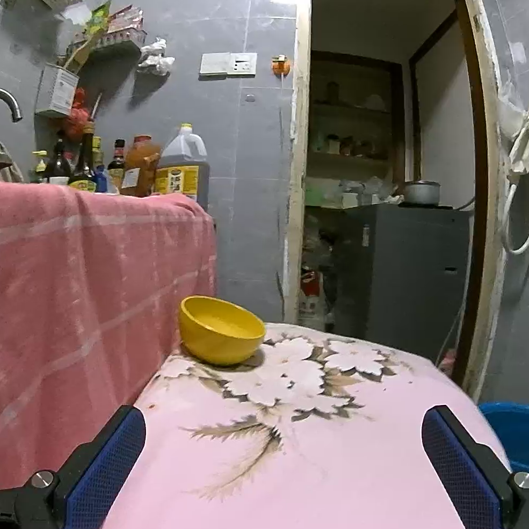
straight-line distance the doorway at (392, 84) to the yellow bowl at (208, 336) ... 237.9cm
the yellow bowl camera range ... 44.5cm
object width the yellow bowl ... 12.0cm
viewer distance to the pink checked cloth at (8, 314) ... 15.2cm
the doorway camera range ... 185.4cm
